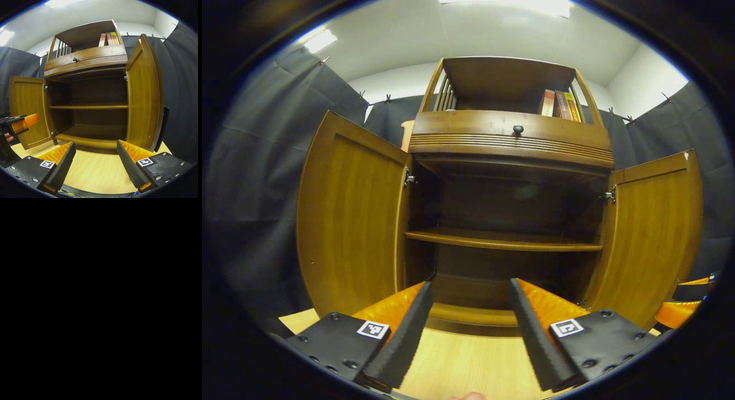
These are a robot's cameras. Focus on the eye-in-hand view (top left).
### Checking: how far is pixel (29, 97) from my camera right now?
16.1 in

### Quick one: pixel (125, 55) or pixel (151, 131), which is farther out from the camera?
pixel (125, 55)

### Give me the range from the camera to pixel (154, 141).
5.0 in

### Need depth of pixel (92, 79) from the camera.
30.5 in

